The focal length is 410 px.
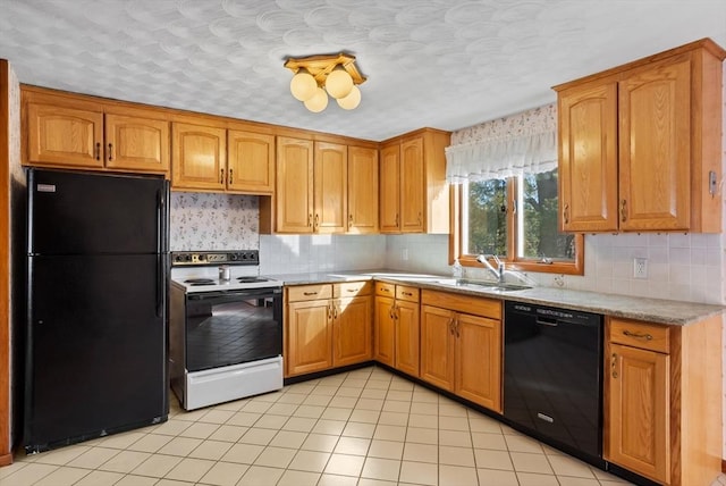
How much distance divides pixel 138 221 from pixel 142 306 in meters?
0.56

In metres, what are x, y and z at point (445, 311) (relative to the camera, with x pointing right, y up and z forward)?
(0.64, -0.54, 3.23)

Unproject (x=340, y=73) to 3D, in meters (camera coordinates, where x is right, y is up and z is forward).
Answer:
(-0.12, 0.90, 2.21)

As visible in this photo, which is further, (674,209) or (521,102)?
(521,102)

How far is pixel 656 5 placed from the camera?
176 centimetres

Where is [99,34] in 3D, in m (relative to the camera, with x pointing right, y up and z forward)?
(-1.30, 1.03, 2.05)

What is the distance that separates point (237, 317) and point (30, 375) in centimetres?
129

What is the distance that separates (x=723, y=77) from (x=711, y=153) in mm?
484

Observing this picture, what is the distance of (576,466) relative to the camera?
2322 mm

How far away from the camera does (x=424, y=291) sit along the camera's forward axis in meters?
3.43

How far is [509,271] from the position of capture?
3420mm

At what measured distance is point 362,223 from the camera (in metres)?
4.30

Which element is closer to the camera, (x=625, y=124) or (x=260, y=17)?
(x=260, y=17)

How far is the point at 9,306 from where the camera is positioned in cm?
239

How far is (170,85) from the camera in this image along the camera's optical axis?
2.74 m

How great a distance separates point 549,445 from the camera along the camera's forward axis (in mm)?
2535

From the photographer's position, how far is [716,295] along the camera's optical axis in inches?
90.9

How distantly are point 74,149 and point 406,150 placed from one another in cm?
272

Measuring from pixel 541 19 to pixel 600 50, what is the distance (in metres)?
0.54

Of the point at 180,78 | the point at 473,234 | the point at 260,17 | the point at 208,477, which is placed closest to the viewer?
the point at 260,17

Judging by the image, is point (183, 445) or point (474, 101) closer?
point (183, 445)

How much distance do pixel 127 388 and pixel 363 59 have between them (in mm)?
2553

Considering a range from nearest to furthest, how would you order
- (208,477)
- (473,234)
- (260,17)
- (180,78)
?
(260,17)
(208,477)
(180,78)
(473,234)
